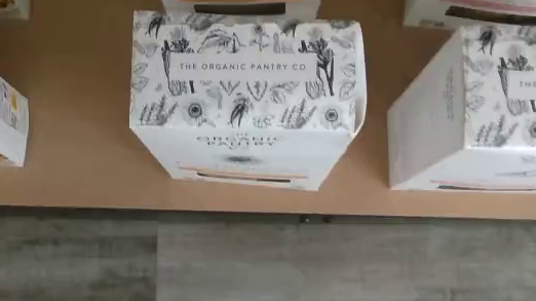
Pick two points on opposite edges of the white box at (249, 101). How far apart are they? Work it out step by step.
True span ≈ 12.2 cm
Endpoints: (131, 96), (364, 107)
Span in pixels = sqrt((364 - 131)^2 + (107 - 96)^2) = 233 px
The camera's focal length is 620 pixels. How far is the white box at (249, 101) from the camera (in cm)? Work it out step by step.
Depth = focal length * true span / span in pixels = 620 * 12.2 / 233 = 32.5 cm
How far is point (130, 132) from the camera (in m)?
0.513
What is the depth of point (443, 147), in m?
0.356
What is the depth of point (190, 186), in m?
0.505
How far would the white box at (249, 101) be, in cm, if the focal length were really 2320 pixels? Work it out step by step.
Depth = focal length * true span / span in pixels = 2320 * 12.2 / 233 = 121.5 cm
